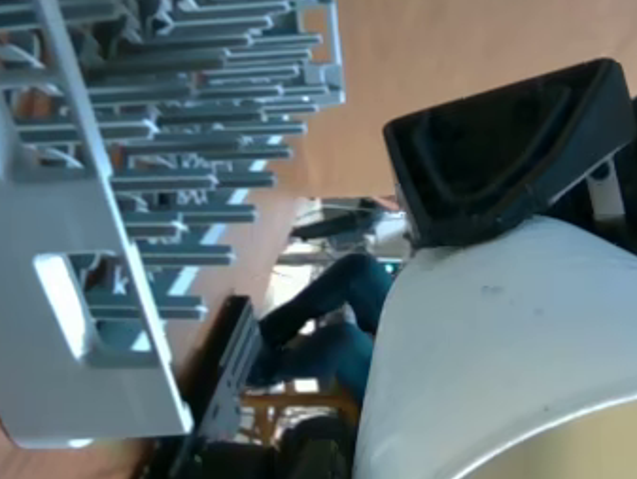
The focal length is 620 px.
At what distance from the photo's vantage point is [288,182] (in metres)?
0.86

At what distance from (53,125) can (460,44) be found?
68.9 centimetres

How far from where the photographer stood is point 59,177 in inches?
9.49

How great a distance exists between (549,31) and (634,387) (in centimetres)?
82.7

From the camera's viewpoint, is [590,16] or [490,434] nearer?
[490,434]

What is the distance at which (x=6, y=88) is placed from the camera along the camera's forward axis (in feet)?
0.74

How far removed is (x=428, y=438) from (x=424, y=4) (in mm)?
810

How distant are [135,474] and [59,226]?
10.43 inches

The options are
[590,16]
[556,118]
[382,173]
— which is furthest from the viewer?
[382,173]

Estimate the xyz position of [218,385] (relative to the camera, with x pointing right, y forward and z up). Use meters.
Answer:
(-0.087, 0.542, -0.128)

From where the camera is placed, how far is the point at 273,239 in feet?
2.58

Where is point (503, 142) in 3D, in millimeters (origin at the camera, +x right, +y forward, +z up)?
(46, 149, 24)

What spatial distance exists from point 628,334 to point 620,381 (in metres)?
0.01

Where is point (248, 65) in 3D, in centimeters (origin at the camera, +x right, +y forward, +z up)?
(-5.9, 53.4, 14.9)

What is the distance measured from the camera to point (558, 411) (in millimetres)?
65

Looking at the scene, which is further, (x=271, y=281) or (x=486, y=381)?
(x=271, y=281)

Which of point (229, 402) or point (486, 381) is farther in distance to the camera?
point (229, 402)

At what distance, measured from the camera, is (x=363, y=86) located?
2.859 feet

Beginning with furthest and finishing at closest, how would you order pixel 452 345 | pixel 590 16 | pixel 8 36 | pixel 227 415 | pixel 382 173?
pixel 382 173 → pixel 590 16 → pixel 227 415 → pixel 8 36 → pixel 452 345

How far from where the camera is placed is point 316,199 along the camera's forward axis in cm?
97.9

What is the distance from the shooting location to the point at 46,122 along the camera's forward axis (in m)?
0.24

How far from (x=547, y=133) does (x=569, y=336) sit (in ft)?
0.24

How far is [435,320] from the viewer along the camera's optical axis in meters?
0.10
